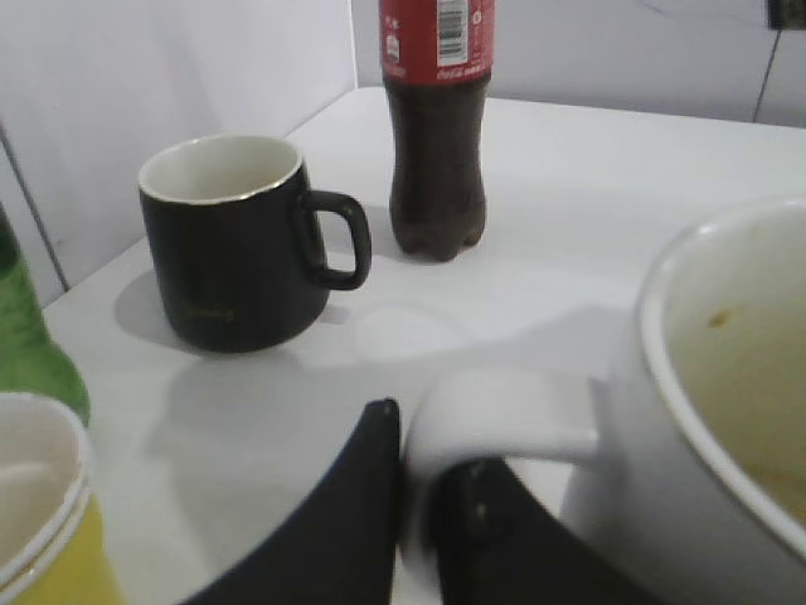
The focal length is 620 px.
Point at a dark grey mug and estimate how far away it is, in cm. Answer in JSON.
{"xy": [233, 241], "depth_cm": 29.2}
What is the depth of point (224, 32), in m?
0.468
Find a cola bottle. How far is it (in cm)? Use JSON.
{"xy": [435, 126], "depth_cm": 34.4}
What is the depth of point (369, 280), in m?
0.378
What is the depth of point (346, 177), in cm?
49.8
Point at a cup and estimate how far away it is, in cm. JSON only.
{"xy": [731, 417], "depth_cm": 13.1}
